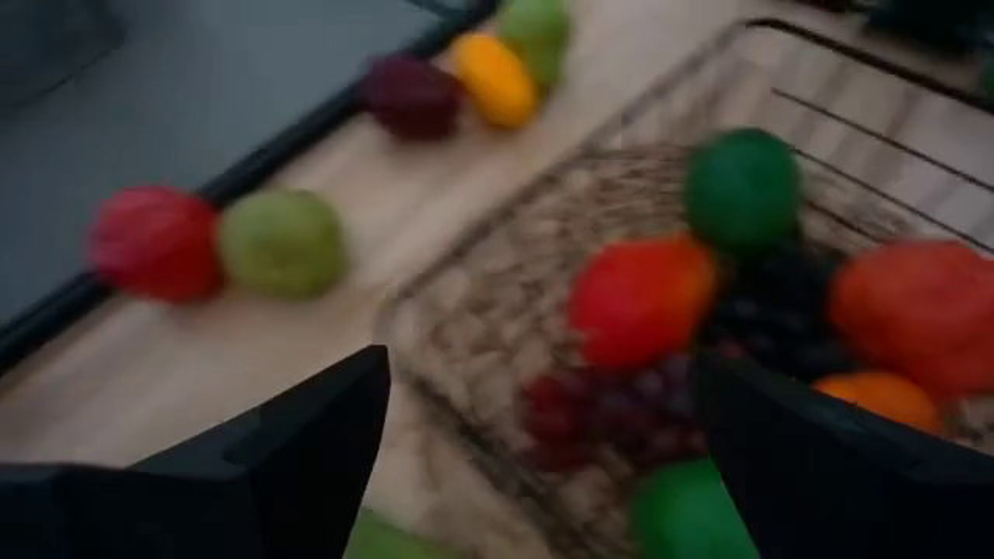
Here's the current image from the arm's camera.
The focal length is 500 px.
If the mango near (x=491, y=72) drifted to the right in the image and the green round fruit near (x=743, y=176) didn't move, would the two get closer horizontally? Return JSON. -> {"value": "yes"}
For an observer way out past the green round fruit near (x=743, y=176) and the pear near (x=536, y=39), facing the camera, which would be the foreground object, the pear or the green round fruit near (x=743, y=176)? Return JSON. -> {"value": "the pear"}
If someone at the camera is told to take the rightmost of the two, which do they pick, the green round fruit near (x=743, y=176) or the pear? Return JSON. -> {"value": "the green round fruit"}
In top-left-origin pixel coordinates, is the y of the green round fruit near (x=743, y=176) minus the y of the mango negative or positive? Return JSON. -> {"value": "positive"}
If you spun the picture half a turn, which of the pear or the green round fruit near (x=743, y=176) would sit higher in the frame? Return JSON. -> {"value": "the green round fruit"}
